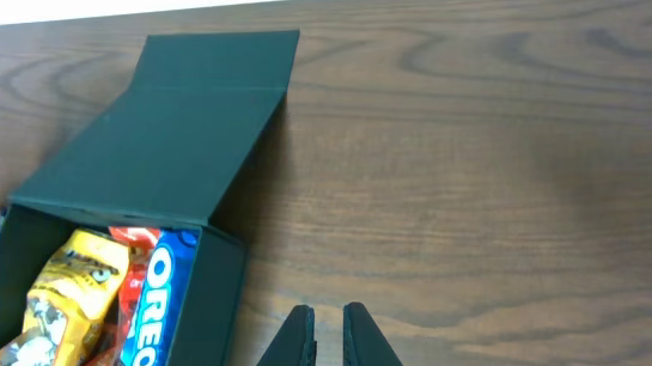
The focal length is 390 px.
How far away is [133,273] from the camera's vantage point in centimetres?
31.5

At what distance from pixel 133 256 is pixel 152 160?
0.083m

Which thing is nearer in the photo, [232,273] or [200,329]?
[200,329]

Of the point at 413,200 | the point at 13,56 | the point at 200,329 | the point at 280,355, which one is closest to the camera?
the point at 280,355

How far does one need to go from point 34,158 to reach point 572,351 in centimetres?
57.1

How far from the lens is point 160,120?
38.6 centimetres

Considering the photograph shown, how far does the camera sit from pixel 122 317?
0.298m

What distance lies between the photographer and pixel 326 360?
304 mm

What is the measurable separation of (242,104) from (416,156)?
0.178 metres

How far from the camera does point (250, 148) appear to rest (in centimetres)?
33.2

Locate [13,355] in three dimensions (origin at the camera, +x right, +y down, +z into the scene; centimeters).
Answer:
(-25.5, 14.1, 30.9)

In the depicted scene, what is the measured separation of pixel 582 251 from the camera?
29.0 cm

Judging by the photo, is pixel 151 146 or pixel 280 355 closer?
pixel 280 355

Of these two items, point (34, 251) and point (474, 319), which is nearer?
point (474, 319)

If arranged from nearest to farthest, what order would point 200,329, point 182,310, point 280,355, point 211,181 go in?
1. point 280,355
2. point 182,310
3. point 200,329
4. point 211,181

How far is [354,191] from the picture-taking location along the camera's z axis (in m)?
0.349

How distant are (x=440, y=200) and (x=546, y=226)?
82 mm

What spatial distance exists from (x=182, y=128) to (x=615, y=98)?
383mm

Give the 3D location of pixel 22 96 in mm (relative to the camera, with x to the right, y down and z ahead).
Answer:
(-396, -113, 499)

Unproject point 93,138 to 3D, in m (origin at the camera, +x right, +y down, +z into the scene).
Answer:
(-0.229, -0.044, 0.380)

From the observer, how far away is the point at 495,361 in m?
0.277

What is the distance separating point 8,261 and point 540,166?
46.1cm

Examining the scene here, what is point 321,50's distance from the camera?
1.359 feet
